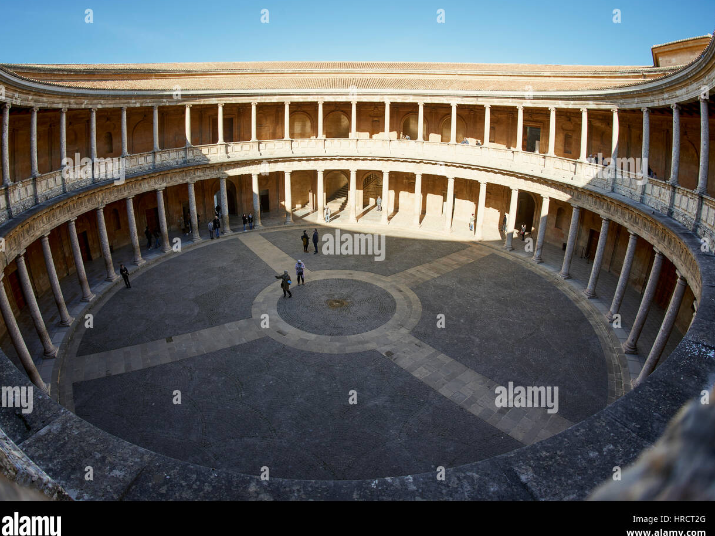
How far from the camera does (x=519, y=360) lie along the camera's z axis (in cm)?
1886

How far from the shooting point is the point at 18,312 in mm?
22641

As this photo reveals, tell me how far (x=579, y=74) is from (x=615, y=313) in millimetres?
19197

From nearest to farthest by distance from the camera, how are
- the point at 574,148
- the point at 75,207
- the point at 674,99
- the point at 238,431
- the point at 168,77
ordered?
the point at 238,431
the point at 674,99
the point at 75,207
the point at 574,148
the point at 168,77

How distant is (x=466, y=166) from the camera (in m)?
32.9

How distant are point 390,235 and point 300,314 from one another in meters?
13.9

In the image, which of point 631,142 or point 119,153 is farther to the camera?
point 119,153

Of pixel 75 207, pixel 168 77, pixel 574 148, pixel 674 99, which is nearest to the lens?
pixel 674 99

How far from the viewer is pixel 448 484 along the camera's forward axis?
21.5 feet

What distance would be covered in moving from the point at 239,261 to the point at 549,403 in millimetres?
19495

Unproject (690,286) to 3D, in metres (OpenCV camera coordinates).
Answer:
(10.04, 0.56, 14.82)

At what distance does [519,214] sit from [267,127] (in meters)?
20.5

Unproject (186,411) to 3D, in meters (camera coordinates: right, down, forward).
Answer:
(-5.55, 4.68, 15.84)

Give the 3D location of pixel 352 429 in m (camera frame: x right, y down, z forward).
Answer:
(-0.15, 5.01, 15.13)

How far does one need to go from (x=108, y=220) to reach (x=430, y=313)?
2136 cm

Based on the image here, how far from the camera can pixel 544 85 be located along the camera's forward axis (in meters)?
32.6

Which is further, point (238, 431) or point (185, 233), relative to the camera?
point (185, 233)

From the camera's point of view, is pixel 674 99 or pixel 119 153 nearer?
pixel 674 99

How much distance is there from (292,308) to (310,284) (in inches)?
121

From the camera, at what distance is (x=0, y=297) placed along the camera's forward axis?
15.9m

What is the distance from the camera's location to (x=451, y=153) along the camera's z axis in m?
33.7

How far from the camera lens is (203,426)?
15.2 m

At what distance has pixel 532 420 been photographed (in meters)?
15.6
